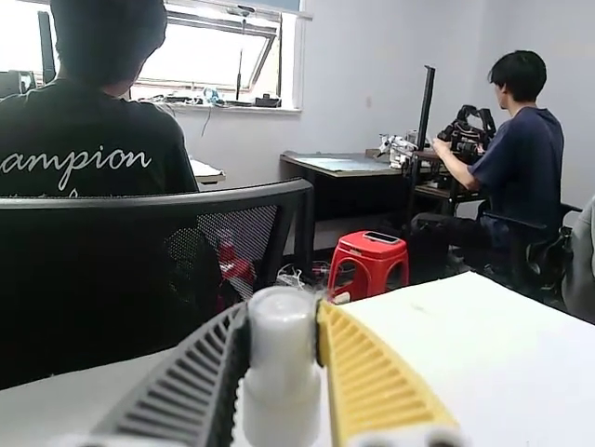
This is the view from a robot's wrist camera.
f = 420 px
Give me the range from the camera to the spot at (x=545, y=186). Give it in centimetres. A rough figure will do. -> 150
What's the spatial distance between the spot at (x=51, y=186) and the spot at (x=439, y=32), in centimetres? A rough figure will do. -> 257
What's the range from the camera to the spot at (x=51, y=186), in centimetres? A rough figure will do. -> 73
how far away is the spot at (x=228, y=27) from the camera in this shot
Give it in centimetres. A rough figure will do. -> 220
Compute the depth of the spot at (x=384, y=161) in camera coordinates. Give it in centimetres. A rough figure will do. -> 221
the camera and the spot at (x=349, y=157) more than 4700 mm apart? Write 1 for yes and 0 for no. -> 0
